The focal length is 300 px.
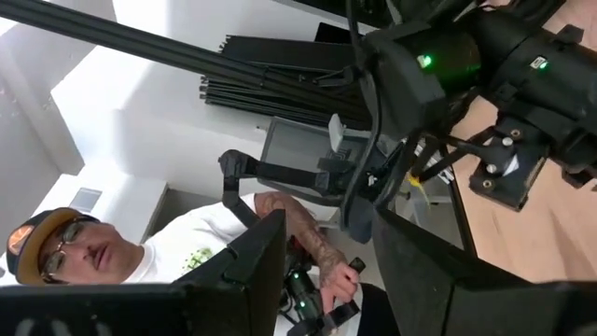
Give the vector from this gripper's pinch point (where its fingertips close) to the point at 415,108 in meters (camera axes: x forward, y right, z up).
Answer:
(0.079, 0.059, 0.056)

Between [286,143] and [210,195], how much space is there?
83.96 inches

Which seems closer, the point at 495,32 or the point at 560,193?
the point at 495,32

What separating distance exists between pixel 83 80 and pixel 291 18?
2197mm

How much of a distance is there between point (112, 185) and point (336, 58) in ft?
9.361

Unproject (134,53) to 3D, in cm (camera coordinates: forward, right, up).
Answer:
(51.6, -29.0, 19.8)

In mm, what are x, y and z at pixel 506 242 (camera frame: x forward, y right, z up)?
(394, 265, -96)

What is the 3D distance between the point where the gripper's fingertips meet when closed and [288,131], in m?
1.813

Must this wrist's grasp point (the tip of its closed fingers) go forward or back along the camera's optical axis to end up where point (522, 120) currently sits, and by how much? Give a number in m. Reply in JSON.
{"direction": "forward", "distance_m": 0.085}

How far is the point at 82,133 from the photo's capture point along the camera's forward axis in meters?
3.148

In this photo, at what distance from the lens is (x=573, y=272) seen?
12.20 inches

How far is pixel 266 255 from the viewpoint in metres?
0.072

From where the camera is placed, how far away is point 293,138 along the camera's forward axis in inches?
75.24

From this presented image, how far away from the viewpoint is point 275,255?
82 mm

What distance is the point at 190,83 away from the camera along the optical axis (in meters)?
3.201

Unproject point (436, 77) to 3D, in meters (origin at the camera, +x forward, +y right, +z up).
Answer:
(0.188, 0.083, 0.057)

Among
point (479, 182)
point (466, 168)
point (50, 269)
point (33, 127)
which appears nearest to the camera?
point (479, 182)

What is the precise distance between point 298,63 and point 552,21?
2800mm

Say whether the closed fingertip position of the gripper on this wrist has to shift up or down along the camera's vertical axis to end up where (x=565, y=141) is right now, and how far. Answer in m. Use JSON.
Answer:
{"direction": "up", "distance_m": 0.035}

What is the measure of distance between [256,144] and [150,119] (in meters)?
1.055

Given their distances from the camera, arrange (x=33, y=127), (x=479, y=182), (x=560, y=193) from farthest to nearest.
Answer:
(x=33, y=127), (x=560, y=193), (x=479, y=182)

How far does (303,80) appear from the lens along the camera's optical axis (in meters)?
0.538

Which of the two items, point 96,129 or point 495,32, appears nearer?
point 495,32

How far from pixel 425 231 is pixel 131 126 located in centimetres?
345.7

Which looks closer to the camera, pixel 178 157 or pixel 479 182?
pixel 479 182

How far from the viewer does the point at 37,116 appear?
291.6 cm

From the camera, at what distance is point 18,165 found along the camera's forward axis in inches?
112.35
